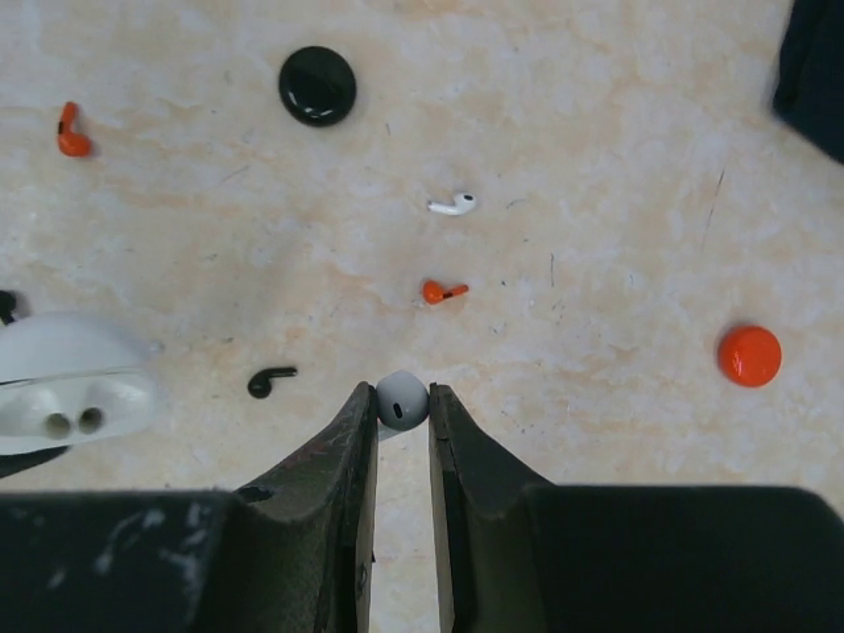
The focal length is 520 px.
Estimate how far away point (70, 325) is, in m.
0.141
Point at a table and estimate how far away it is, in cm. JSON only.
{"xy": [594, 133], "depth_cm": 38.0}
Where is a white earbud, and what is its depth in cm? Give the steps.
Pixel: (402, 398)
Endpoints: (400, 371), (405, 430)
Size in pixels = √((405 - 400)² + (430 - 371)²) = 59 px
Real size ≈ 1.6 cm
Distance from the camera = focal length × real size / size in pixels = 520 × 1.6 / 59 = 14.1 cm
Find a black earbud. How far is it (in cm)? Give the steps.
Pixel: (260, 387)
Endpoints: (249, 394), (285, 367)
Size in pixels = √((285 - 249)² + (394 - 367)²) = 45 px
Real size ≈ 2.8 cm
Distance from the camera = focal length × real size / size in pixels = 520 × 2.8 / 45 = 32.4 cm
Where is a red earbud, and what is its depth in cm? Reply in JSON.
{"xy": [443, 292], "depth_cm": 34.9}
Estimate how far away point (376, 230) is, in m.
0.349
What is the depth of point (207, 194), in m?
0.325
